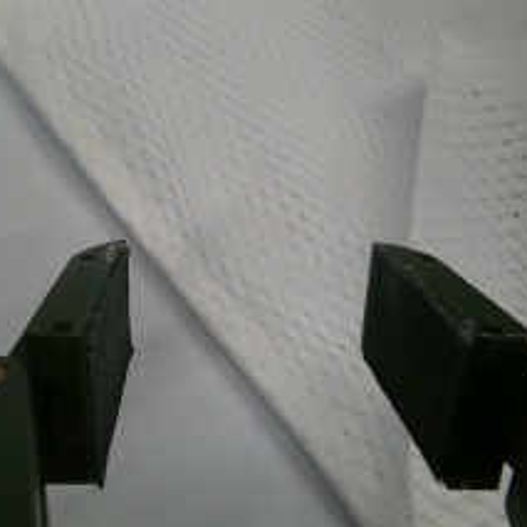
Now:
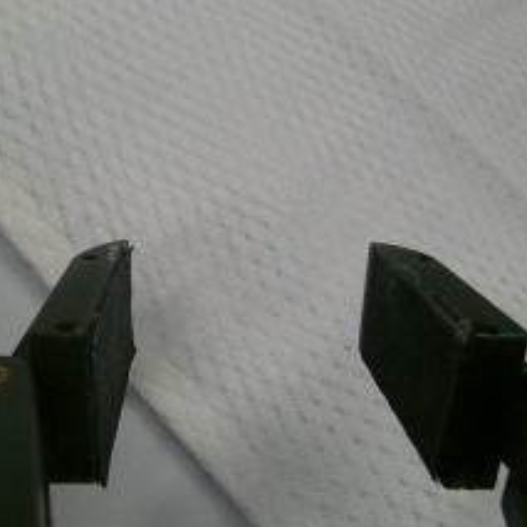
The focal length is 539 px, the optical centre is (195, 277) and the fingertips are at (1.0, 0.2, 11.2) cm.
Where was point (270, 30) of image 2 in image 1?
[301, 23]
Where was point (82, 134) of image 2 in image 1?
[140, 88]
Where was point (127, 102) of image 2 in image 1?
[177, 68]
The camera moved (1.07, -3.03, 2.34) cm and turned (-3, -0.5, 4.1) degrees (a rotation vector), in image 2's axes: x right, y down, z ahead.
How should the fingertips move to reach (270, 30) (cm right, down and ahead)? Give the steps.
Same point in image 1: (301, 23)
Lens distortion: small
Corrected for the turn = (301, 23) rotated by (3, 0.5, -4.1) degrees = (289, -20)
Parallax in y = -20 − 30 = -50 px
Pixels from centre = -20 − 277 = -297 px
Depth = (focal length × move down − pixels from centre × move ahead) / parallax = (539 × (-3.03) − (-297) × 2.34) / (-50) = (-1633.17 − (-694.98)) / (-50) = -938.19 / (-50) = 18.8 cm
Right of the camera = (x − centre x) × depth / focal length = (270 − 195) × 18.8 / 539 = 2.6 cm
Down from the camera = (y − centre y) × depth / focal length = (30 − 277) × 18.8 / 539 = -8.6 cm
Offset = (right, down, depth) − fingertips = (2.6, -8.6, 18.8) − (1.0, 0.2, 11.2) = (1.6, -8.8, 7.6) cm
Would closing now pinch that exact spot? no
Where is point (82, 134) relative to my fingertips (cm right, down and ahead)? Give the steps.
Same point in image 1: (140, 88)
Lens distortion: small
Corrected for the turn = (140, 88) rotated by (3, 0.5, -4.1) degrees = (129, 60)
Parallax in y = 60 − 134 = -74 px
Pixels from centre = 60 − 277 = -217 px
Depth = (focal length × move down − pixels from centre × move ahead) / parallax = (539 × (-3.03) − (-217) × 2.34) / (-74) = (-1633.17 − (-507.78)) / (-74) = -1125.39 / (-74) = 15.2 cm
Right of the camera = (x − centre x) × depth / focal length = (82 − 195) × 15.2 / 539 = -3.2 cm
Down from the camera = (y − centre y) × depth / focal length = (134 − 277) × 15.2 / 539 = -4.0 cm
Offset = (right, down, depth) − fingertips = (-3.2, -4.0, 15.2) − (1.0, 0.2, 11.2) = (-4.2, -4.2, 4.0) cm
Would closing now pinch that exact spot? no
